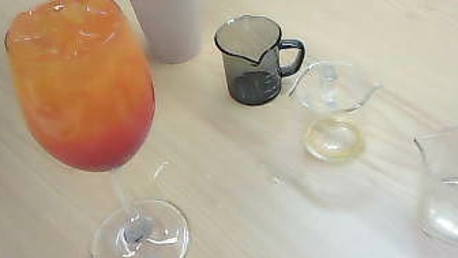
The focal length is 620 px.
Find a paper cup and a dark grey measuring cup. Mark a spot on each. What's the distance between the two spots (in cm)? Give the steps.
Paper cup: pixel (168, 10), depth ≈ 59.1 cm
Dark grey measuring cup: pixel (250, 43), depth ≈ 56.8 cm
Gap in the image plane ≈ 8.3 cm
Depth gap = 59.1 − 56.8 = 2.3 cm
Distance = √(gap in the image plane² + depth gap²) = √(8.3² + 2.3²) = 8.6 cm
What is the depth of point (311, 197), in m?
0.476
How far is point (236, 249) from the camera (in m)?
0.449
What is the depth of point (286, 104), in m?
0.559
